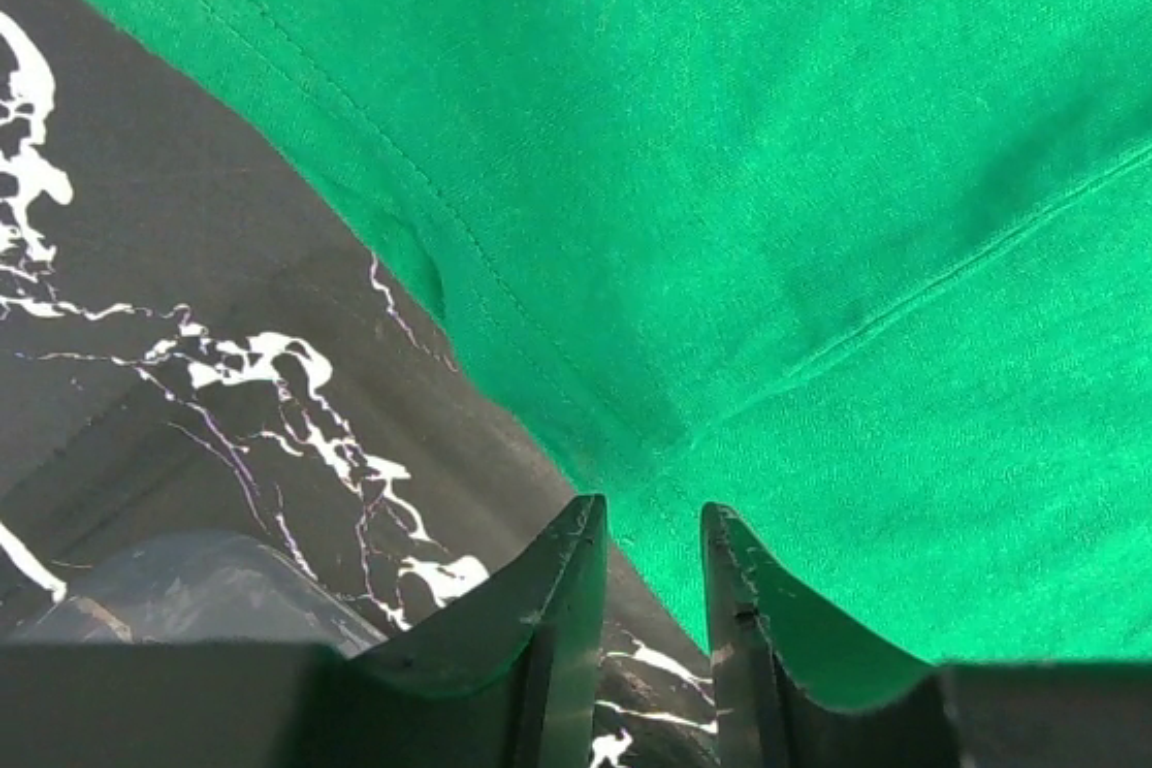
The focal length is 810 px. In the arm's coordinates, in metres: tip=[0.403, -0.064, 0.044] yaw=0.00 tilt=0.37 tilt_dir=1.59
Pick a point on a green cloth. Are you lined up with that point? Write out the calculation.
Green cloth: at (892, 236)
Spot straight below the gripper: (656, 437)
Offset right in the picture ≈ 0.045 m
Offset up in the picture ≈ 0.046 m
Picture right, in the arm's axes = (cos(yaw), sin(yaw)) = (cos(0.00), sin(0.00)) = (1.000, 0.000)
Picture up, in the arm's axes = (-sin(yaw), cos(yaw)) = (0.000, 1.000)
Move = offset right × picture right + offset up × picture up = 0.045 × (1.000, 0.000) + 0.046 × (0.000, 1.000) = (0.045, 0.046) m
Goal = tip + move = (0.403, -0.064) + (0.045, 0.046) = (0.448, -0.018) m
Length of the move = √(0.045² + 0.046²) = 0.064 m
Lined up (within 0.02 m)? 0.064 ≥ 0.02, so no
